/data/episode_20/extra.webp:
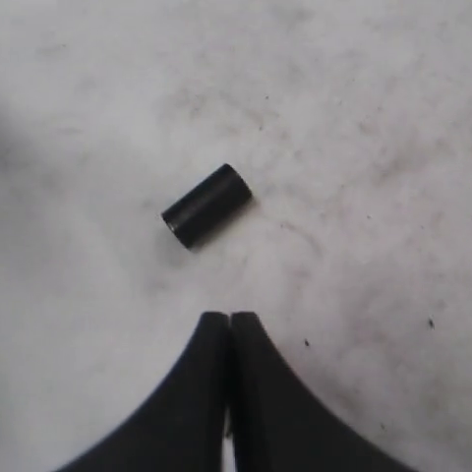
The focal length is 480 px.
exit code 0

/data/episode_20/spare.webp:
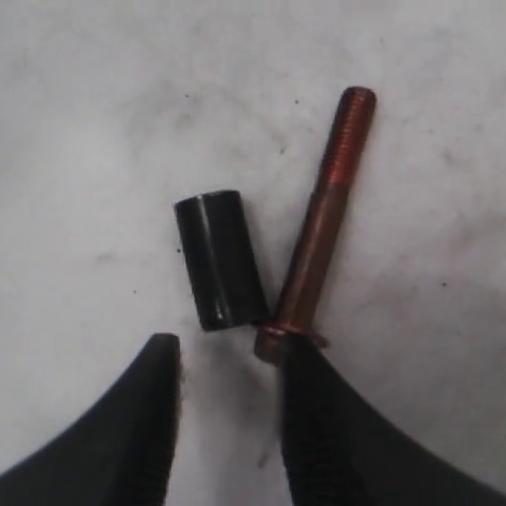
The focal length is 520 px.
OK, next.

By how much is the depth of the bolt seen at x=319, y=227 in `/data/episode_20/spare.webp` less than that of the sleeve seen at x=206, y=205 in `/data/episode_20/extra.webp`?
5.8 centimeters

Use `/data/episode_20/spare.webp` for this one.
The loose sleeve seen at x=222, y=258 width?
1.7 centimeters

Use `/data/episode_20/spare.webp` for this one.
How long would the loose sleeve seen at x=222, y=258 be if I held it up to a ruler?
3.3 centimeters

